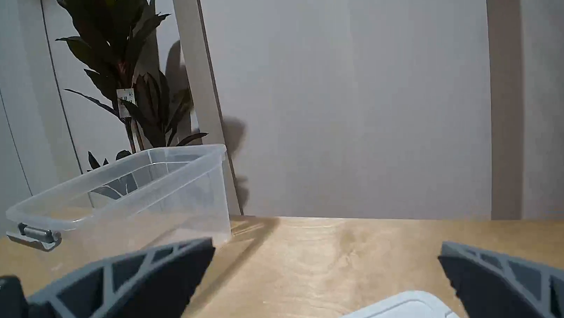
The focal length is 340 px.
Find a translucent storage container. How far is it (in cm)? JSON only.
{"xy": [157, 196], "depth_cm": 41.9}
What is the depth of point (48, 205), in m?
0.436
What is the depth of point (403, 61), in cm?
128.5
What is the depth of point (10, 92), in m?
2.030
